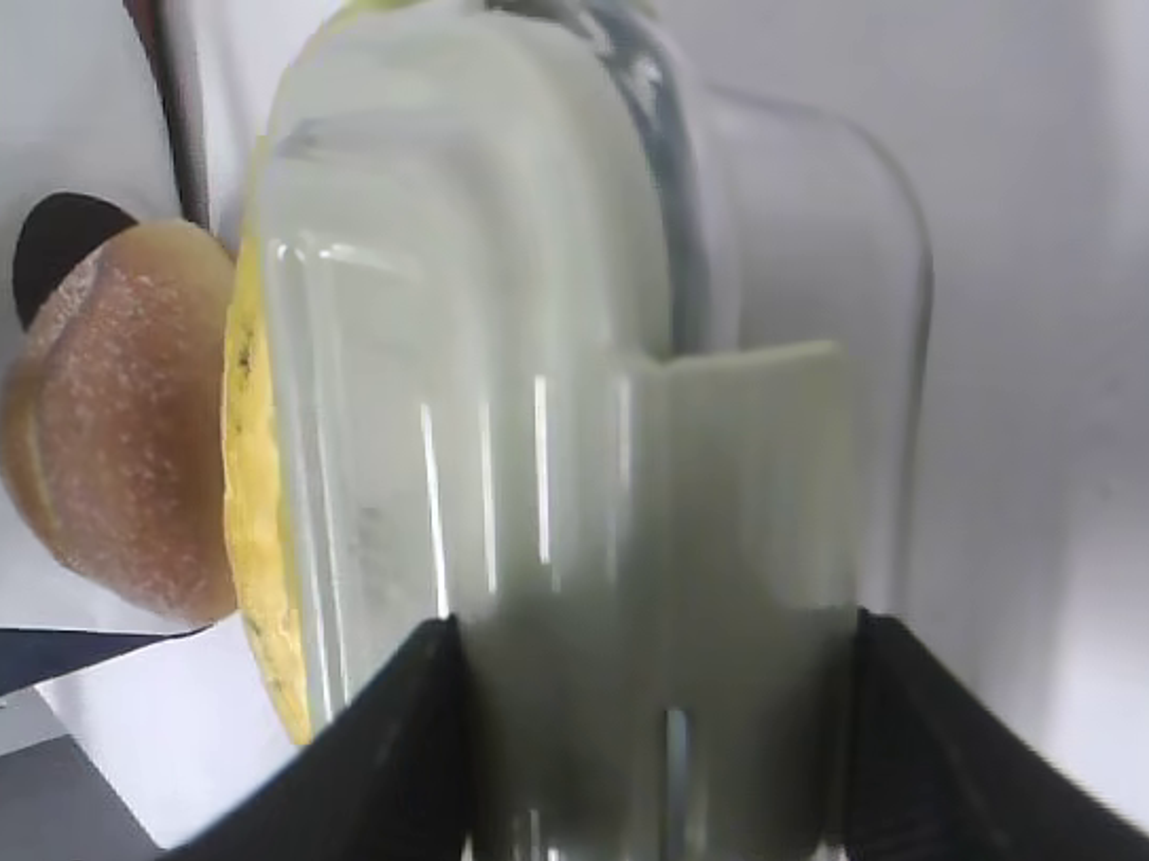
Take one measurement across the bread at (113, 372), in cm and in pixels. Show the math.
True size ≈ 9.3 cm
Edge pixels: (113, 238), (115, 591)
Size in the image = √((115 − 113)² + (591 − 238)²) = 353 px
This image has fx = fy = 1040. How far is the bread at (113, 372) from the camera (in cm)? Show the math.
Distance from the camera = focal length × true size ÷ size in the image = 1040 × 9.3 ÷ 353 = 27.4 cm
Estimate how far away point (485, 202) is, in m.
0.099
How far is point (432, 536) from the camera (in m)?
0.116
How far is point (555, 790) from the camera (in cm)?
10.6
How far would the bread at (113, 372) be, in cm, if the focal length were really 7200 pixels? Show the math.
Distance from the camera = focal length × true size ÷ size in the image = 7200 × 9.3 ÷ 353 = 189.7 cm
